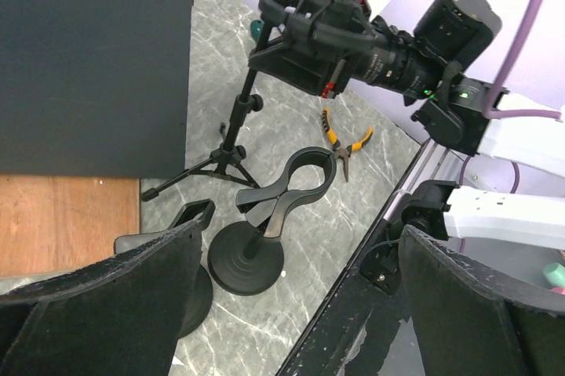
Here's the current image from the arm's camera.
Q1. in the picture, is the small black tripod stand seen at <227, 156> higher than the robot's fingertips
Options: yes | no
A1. yes

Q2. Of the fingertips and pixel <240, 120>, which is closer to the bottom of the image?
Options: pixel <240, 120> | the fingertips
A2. the fingertips

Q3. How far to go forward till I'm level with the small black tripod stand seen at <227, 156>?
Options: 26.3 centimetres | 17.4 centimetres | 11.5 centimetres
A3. 26.3 centimetres

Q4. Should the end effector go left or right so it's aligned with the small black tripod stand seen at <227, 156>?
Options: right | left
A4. left

